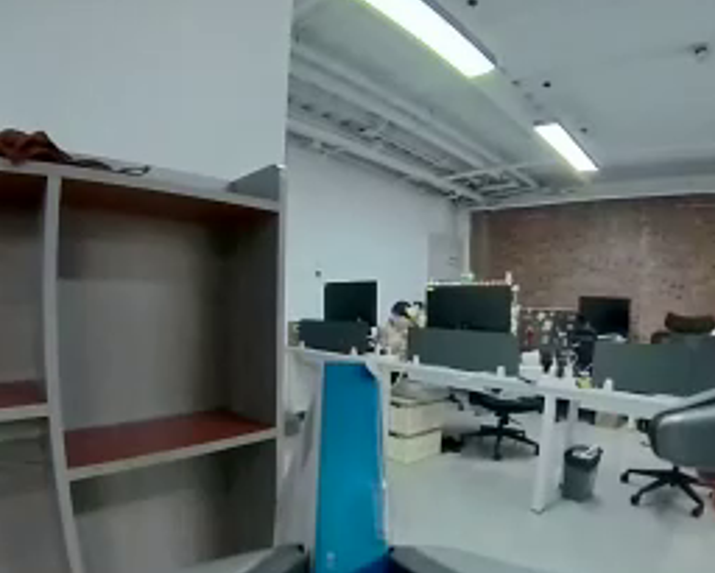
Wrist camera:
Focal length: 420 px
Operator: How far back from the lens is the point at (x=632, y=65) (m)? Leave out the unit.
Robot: 2.7
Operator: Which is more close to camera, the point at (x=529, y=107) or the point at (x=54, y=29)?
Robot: point at (x=54, y=29)
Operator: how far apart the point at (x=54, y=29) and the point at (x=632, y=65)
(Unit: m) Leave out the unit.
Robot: 3.5
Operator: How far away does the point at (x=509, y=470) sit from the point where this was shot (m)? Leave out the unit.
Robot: 2.9
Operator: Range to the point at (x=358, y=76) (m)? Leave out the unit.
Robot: 3.0
